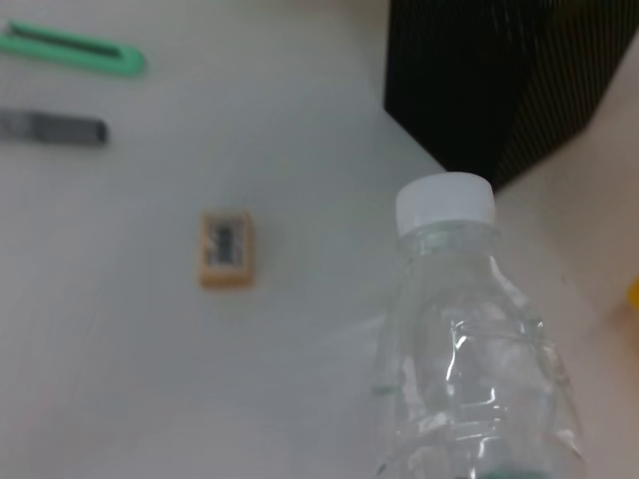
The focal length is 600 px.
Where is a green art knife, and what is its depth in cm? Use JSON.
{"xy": [75, 51], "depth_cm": 32.2}
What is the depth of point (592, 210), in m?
0.28
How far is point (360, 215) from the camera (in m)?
0.28
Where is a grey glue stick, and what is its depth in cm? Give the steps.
Position in the image: (50, 129)
Edge pixels: (53, 144), (54, 114)
Size in the image = sqrt((54 - 53)^2 + (144 - 114)^2) = 30 px
True size ≈ 1.5 cm
Depth = focal length * true size / size in the image = 600 * 1.5 / 30 = 30.0 cm
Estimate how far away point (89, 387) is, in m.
0.25
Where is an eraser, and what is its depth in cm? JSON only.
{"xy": [227, 248], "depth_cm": 26.0}
